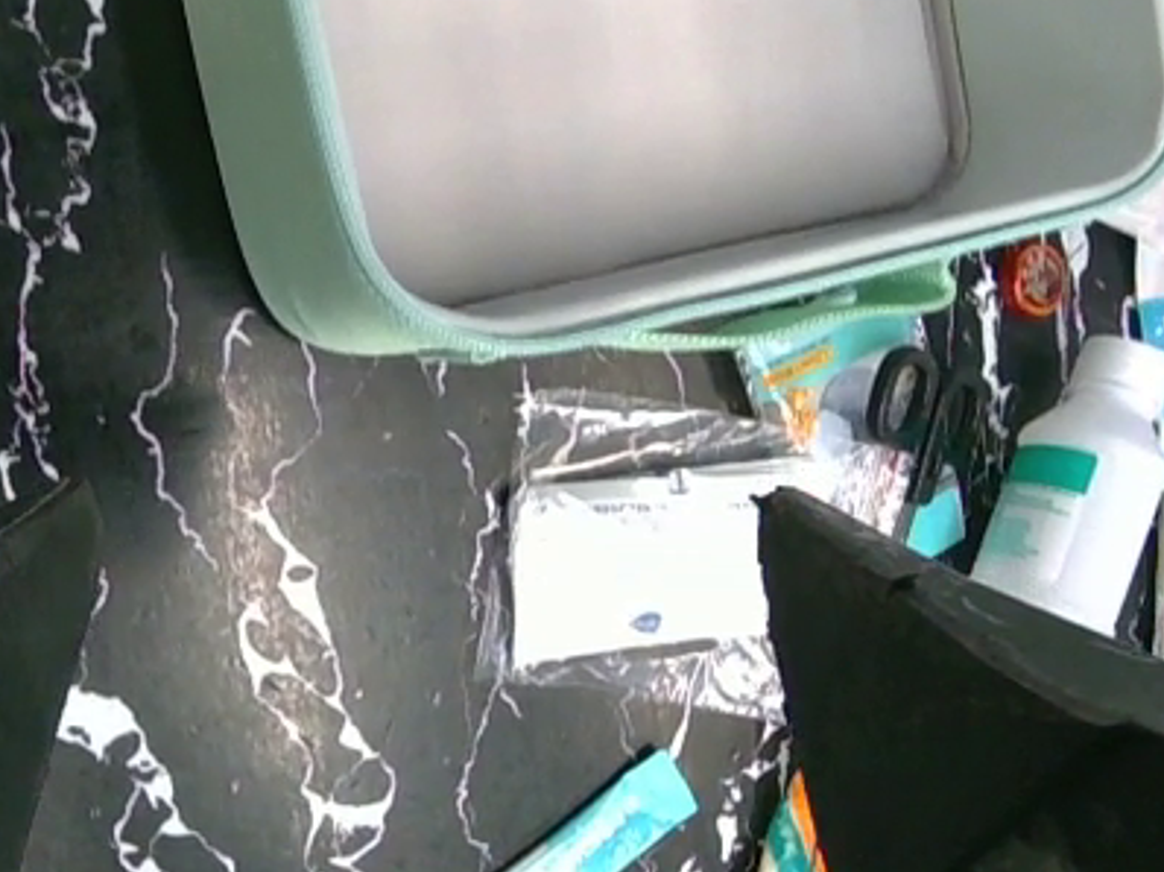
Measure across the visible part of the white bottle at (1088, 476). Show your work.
True size ≈ 4.9 cm
Edge pixels: (1018, 450), (1161, 503)
Size in pixels = √((1161 − 1018)² + (503 − 450)²) = 153 px
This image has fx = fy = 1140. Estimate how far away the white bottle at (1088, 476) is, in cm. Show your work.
Distance from the camera = focal length × true size / size in pixels = 1140 × 4.9 / 153 = 36.5 cm
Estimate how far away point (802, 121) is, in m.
0.354
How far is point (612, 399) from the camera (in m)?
0.333
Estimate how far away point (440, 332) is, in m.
0.225
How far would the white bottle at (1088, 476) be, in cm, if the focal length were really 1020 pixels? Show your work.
Distance from the camera = focal length × true size / size in pixels = 1020 × 4.9 / 153 = 32.7 cm
